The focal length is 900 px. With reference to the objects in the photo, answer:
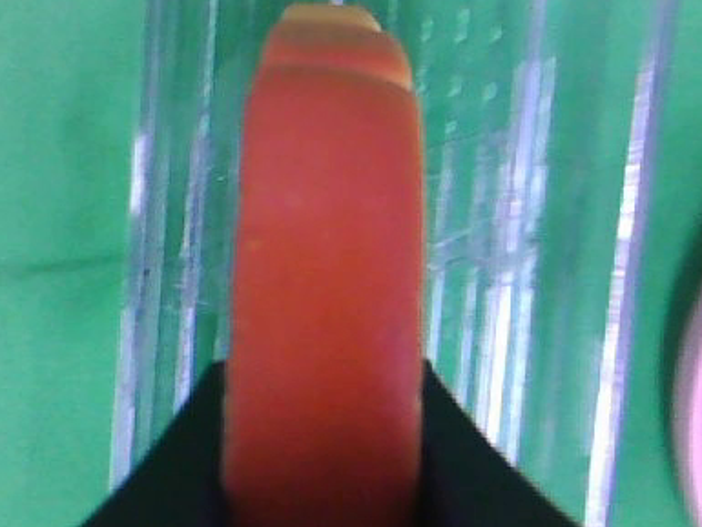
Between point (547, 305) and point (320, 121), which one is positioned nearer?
point (320, 121)

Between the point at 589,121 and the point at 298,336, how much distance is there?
0.22 m

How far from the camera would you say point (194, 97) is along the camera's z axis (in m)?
0.26

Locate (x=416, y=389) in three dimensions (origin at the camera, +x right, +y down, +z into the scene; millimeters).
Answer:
(7, 13, 92)

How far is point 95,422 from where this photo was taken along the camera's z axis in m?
0.28

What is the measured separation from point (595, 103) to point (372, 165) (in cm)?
21.2

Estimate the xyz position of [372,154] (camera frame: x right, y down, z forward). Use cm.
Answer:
(0.2, -1.1, 8.9)

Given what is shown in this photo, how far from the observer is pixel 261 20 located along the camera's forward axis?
0.855 ft

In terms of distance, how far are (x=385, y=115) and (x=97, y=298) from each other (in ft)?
0.64

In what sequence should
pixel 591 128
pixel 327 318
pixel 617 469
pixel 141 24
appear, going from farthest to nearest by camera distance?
pixel 617 469 > pixel 591 128 > pixel 141 24 > pixel 327 318

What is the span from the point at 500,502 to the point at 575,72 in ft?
0.72

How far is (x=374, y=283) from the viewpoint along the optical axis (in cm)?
8.7

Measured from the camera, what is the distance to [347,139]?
3.49 inches

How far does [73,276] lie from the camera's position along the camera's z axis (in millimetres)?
265

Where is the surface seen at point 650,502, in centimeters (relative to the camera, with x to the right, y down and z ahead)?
(10.1, 8.0, 32.1)

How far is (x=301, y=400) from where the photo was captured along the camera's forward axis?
87 millimetres

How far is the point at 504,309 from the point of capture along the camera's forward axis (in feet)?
0.96

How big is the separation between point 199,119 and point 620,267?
0.14 metres

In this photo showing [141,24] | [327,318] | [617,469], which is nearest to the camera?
[327,318]

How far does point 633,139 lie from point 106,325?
0.17 m

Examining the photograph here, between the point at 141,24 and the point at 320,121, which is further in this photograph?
the point at 141,24

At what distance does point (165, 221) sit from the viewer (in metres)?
0.27
